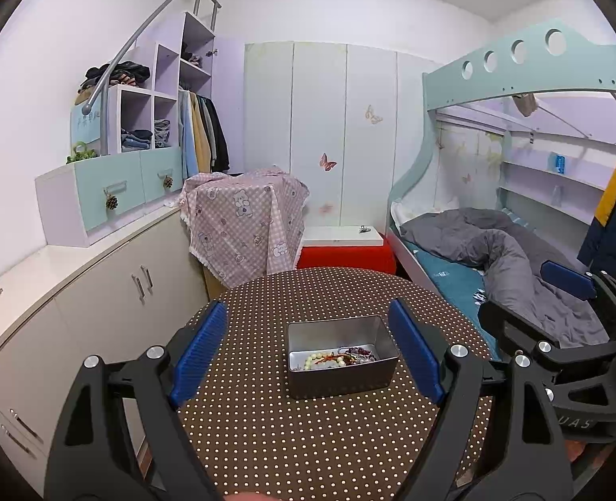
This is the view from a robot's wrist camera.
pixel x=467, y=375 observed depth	2.4 in.
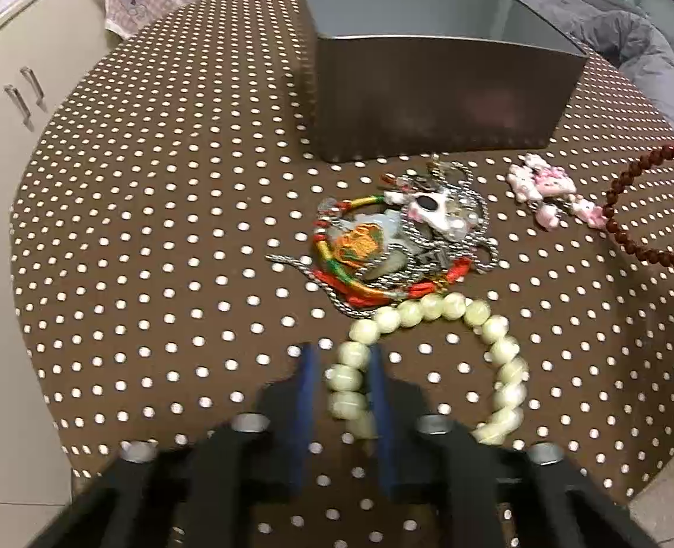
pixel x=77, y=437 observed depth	4.2 in.
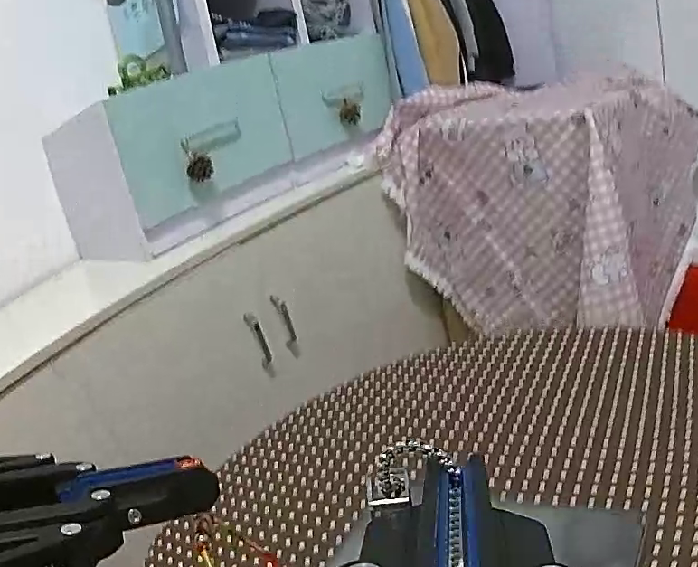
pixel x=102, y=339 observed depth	30.0 in.
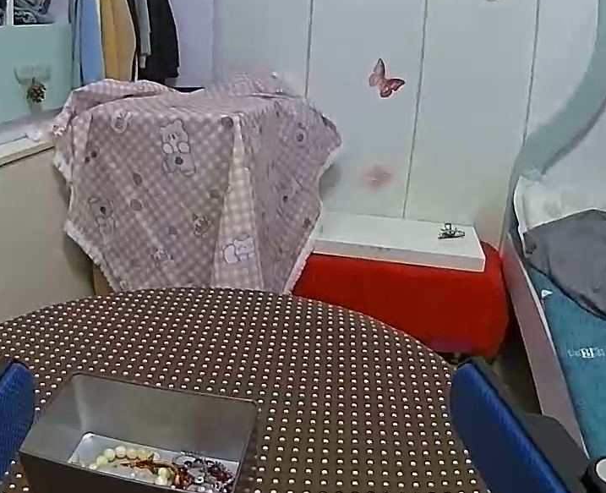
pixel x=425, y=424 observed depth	16.7 in.
